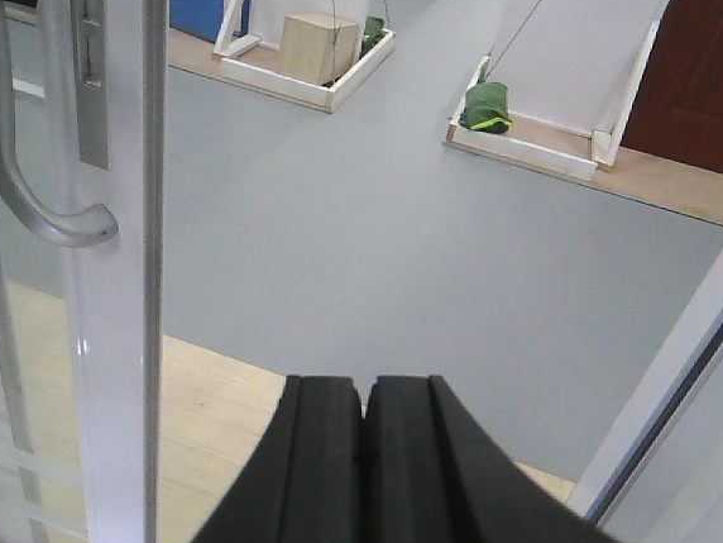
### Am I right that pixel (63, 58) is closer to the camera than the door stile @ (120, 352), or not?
yes

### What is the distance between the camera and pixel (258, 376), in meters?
1.401 meters

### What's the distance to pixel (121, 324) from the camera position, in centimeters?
58.6 centimeters

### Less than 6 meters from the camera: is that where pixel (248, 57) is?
yes

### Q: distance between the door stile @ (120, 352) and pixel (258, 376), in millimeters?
803 millimeters

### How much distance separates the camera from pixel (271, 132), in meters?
2.431 meters

